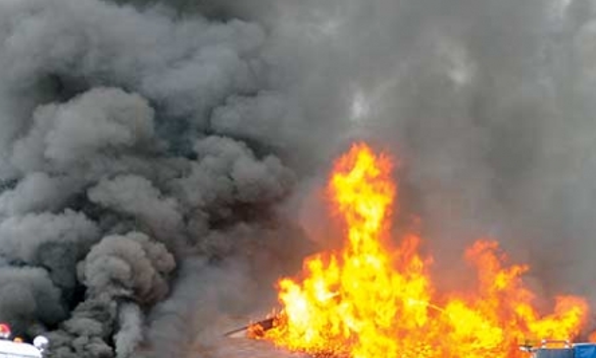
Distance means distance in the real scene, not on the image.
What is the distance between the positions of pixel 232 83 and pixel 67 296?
18.8 ft

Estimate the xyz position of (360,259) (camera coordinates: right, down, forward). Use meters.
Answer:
(1.28, 1.65, 37.22)

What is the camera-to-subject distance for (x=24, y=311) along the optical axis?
34.8 metres

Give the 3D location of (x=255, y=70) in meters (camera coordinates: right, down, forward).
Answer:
(-0.89, -2.30, 38.61)

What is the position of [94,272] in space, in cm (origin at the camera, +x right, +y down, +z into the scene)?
(-390, 181, 3519)

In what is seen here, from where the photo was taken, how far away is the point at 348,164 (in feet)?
127

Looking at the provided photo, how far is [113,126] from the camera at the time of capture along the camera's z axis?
3688cm

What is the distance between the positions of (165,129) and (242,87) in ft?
6.03

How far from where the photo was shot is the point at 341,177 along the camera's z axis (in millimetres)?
38481

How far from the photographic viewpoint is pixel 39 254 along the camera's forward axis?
36043mm

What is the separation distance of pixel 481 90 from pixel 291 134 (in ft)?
15.3

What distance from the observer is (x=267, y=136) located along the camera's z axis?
1508 inches

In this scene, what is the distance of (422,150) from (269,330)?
5562mm

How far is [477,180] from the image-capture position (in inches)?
1569

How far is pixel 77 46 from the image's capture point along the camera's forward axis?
37980mm

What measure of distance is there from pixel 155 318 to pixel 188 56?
19.3 feet

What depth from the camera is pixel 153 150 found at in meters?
38.0

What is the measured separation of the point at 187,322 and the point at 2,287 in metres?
3.79
